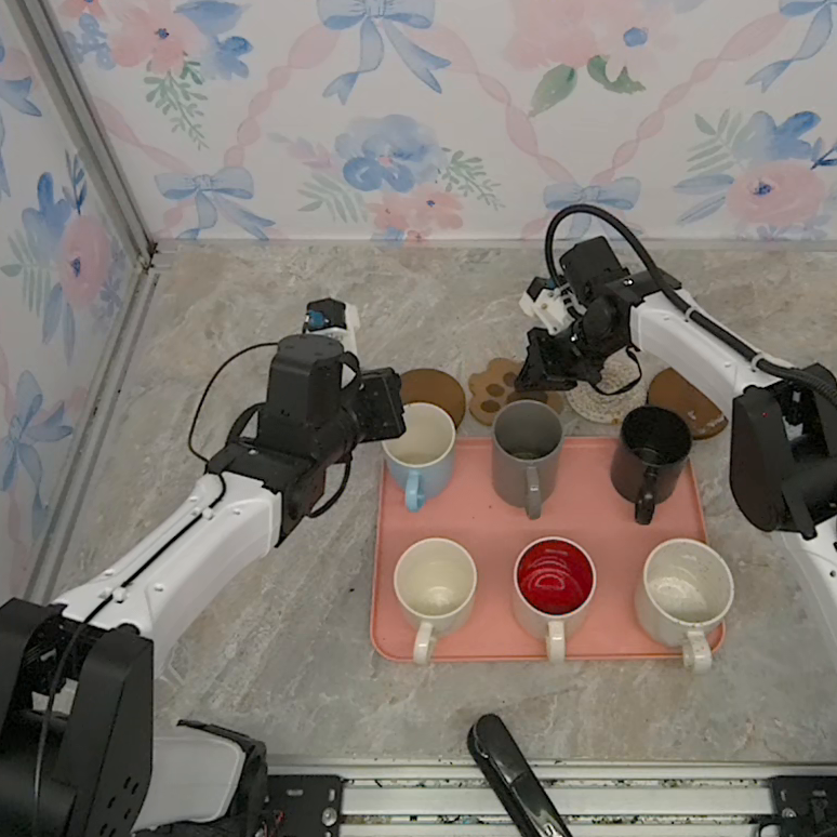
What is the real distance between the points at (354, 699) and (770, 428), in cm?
49.9
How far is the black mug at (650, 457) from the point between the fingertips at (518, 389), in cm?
19.4
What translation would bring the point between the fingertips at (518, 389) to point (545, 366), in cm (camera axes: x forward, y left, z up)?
-9.9, -2.8, 3.6
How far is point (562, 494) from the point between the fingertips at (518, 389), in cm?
15.5
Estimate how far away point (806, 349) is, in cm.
110.8
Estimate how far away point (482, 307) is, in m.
1.157
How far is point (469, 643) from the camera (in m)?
0.846
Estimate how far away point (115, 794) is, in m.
0.435
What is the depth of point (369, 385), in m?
0.782
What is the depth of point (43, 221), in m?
1.011
